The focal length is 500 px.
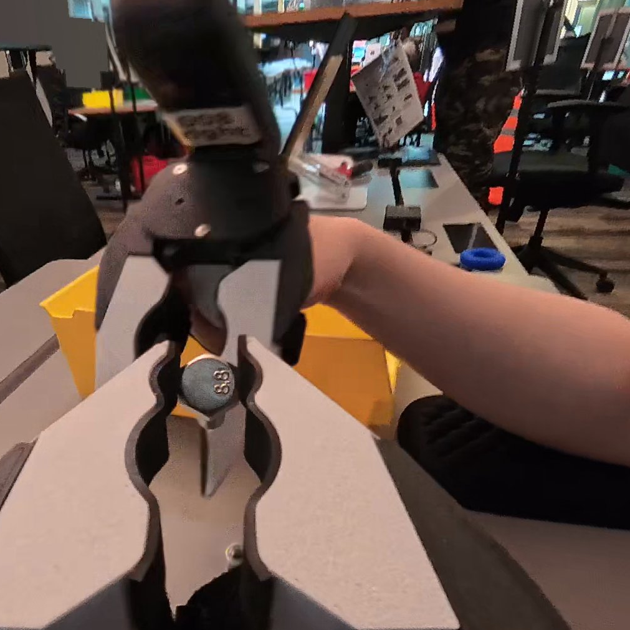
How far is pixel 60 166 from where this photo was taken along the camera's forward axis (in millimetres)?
1147

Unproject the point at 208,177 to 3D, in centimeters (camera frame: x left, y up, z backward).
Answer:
(5.4, 6.4, -24.5)

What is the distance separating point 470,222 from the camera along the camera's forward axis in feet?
3.79

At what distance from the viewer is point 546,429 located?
37.4cm

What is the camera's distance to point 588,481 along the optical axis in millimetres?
372

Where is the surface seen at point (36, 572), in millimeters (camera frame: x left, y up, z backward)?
(39, -36, -60)

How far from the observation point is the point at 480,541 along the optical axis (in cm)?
7.8

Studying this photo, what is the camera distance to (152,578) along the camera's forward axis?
6.6 cm

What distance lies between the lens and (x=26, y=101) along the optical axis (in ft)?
3.55

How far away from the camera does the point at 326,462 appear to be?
8.9 centimetres

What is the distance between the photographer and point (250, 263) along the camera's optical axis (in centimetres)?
22.1
